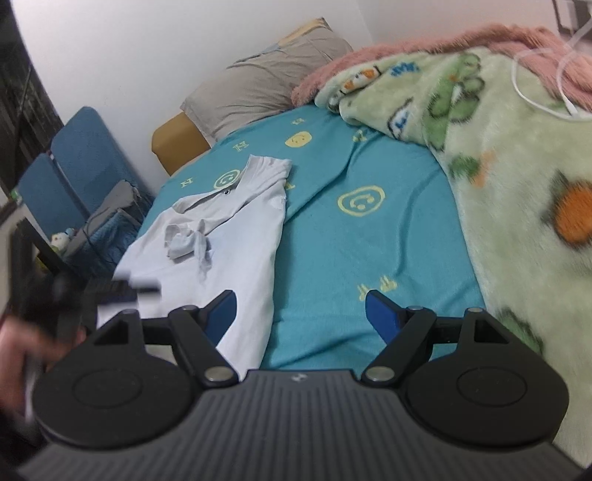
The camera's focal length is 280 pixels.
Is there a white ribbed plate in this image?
No
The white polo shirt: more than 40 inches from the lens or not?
No
